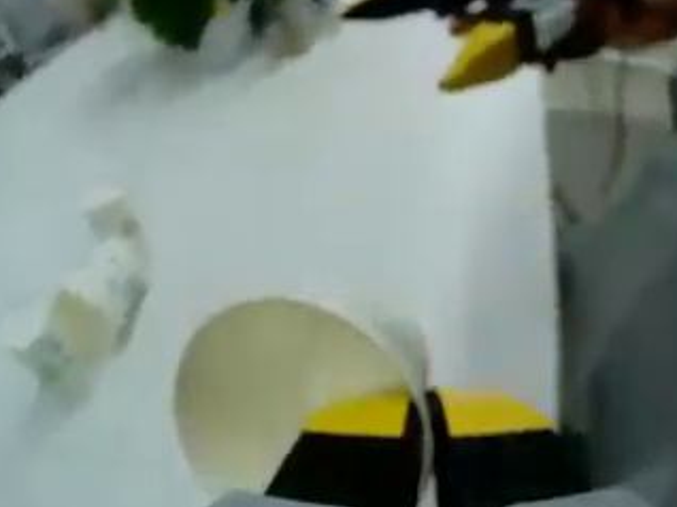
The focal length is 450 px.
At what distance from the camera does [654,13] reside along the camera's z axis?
21.9cm

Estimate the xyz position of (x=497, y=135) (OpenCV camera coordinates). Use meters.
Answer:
(0.199, -0.148, 0.533)

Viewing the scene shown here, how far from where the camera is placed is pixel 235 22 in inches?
28.59

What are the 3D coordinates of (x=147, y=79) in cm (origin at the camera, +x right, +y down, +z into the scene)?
(-37.2, -30.9, 76.0)

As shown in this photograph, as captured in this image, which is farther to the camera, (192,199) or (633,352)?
(192,199)

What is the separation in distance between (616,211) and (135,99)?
0.74 meters

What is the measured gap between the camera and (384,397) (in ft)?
0.34

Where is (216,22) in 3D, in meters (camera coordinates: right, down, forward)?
(-0.227, -0.387, 0.694)

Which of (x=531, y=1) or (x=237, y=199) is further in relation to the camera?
(x=237, y=199)

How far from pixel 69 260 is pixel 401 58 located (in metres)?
0.59

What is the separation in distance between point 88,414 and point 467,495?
0.38 m

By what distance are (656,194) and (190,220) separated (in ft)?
1.50

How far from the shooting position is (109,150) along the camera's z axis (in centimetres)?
60.7

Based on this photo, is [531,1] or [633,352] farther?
[633,352]

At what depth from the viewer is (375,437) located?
8.7cm

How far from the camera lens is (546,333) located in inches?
13.63

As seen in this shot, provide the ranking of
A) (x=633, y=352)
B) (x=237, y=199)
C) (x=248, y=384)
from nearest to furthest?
(x=248, y=384) < (x=633, y=352) < (x=237, y=199)

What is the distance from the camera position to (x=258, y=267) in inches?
17.03

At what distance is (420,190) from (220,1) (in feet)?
1.59

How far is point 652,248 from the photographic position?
0.29 meters

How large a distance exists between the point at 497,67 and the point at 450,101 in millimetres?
419

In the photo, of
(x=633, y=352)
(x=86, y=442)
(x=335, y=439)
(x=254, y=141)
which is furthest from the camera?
(x=254, y=141)

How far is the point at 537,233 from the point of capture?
420mm
